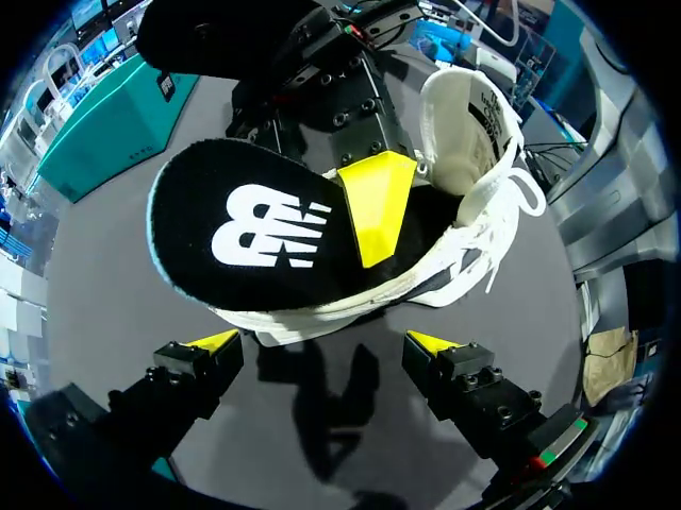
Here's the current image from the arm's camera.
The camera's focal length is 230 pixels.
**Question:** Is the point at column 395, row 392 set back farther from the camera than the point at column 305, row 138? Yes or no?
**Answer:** No.

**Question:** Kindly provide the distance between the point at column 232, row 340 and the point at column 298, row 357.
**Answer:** About 8.9 cm.

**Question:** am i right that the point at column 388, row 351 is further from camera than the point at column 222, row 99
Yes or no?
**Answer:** No.

